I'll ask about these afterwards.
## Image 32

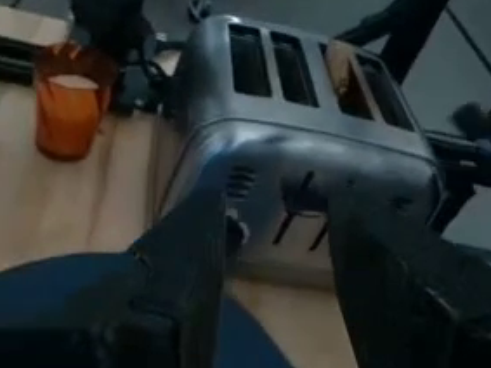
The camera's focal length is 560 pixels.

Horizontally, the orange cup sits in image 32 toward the left.
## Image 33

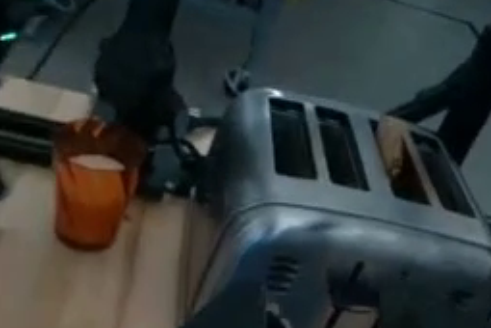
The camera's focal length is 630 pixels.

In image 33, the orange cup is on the left.
